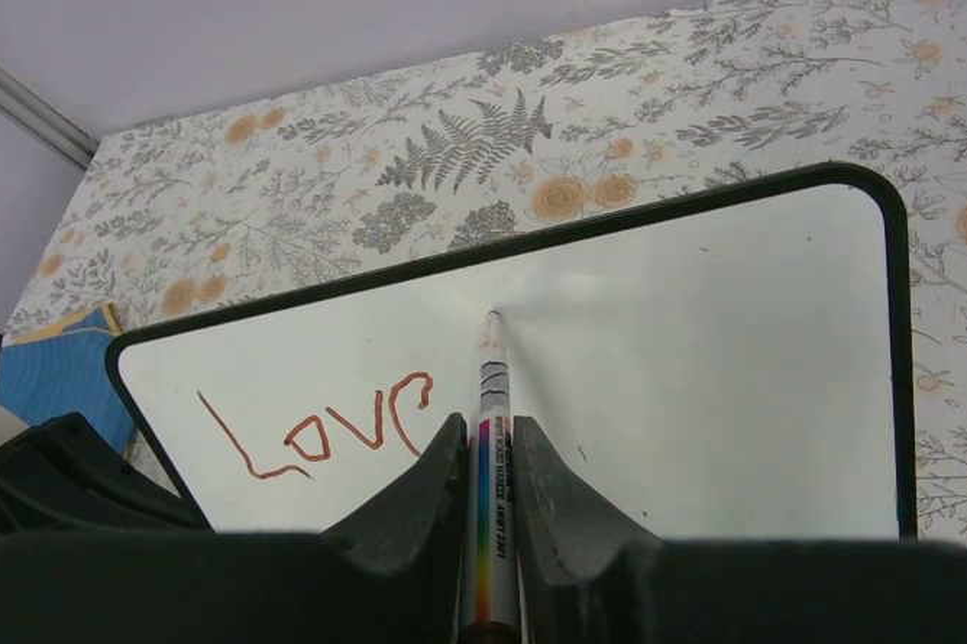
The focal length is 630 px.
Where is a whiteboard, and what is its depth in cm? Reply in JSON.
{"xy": [701, 311], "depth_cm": 20.6}
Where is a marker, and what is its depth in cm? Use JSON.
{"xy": [488, 636], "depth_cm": 9.1}
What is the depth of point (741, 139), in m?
0.421
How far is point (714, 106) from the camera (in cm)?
44.2
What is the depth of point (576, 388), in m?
0.229
